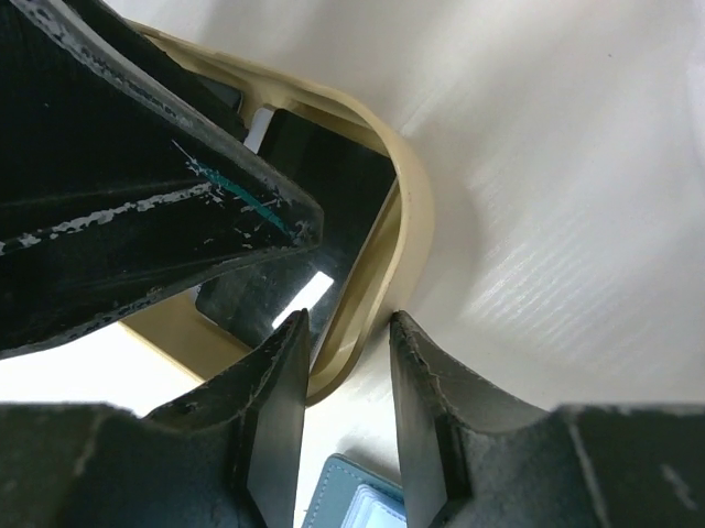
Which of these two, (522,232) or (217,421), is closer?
(217,421)

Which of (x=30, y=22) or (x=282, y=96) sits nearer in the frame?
(x=30, y=22)

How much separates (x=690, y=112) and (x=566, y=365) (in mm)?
83

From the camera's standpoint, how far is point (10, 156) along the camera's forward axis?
8.4 cm

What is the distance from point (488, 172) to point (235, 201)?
89 mm

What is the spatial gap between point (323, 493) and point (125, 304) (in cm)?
11.6

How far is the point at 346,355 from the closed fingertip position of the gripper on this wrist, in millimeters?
15

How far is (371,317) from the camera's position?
13.0 centimetres

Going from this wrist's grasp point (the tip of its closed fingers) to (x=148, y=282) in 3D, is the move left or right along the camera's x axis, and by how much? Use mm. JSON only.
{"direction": "left", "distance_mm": 46}

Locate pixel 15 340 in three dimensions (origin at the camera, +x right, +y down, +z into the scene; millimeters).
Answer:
(-66, 15, 92)

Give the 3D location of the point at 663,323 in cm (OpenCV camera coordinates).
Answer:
(9.3, 1.8, 14.1)

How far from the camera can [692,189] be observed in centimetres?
13.7

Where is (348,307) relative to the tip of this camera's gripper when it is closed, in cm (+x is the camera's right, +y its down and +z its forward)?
(0.0, -0.2, 1.5)

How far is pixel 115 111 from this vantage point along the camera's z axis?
89 millimetres

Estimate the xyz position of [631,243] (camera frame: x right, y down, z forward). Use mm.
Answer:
(85, -6, 144)

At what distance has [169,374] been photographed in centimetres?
21.8

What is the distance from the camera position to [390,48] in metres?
0.172

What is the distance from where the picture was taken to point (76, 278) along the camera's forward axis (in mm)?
102

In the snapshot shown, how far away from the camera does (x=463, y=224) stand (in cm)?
16.3

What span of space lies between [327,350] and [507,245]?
7.0 centimetres

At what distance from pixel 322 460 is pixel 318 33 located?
0.167m

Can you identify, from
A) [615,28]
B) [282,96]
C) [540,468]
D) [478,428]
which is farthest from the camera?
[282,96]

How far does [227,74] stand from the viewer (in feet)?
0.604

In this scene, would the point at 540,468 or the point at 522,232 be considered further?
the point at 522,232

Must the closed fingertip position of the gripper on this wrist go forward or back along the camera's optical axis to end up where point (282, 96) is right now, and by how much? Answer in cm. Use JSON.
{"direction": "forward", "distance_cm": 2.1}

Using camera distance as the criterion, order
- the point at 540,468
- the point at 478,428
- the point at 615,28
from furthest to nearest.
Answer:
1. the point at 615,28
2. the point at 478,428
3. the point at 540,468

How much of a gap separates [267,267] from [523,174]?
0.310 feet
